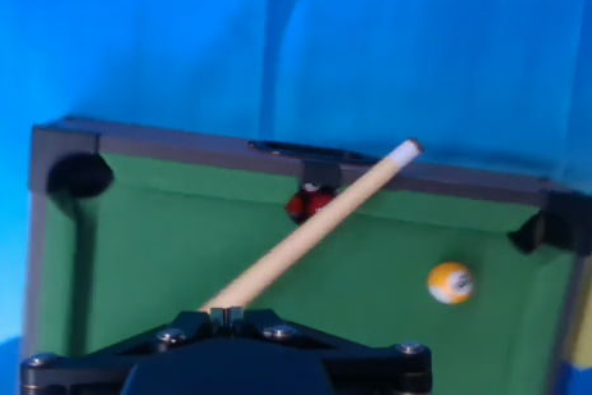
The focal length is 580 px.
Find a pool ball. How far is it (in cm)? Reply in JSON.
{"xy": [451, 277], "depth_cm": 35.8}
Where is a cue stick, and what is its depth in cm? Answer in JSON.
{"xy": [282, 255], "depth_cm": 34.5}
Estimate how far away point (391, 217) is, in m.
0.36
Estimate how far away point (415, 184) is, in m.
0.35
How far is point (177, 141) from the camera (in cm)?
36.4
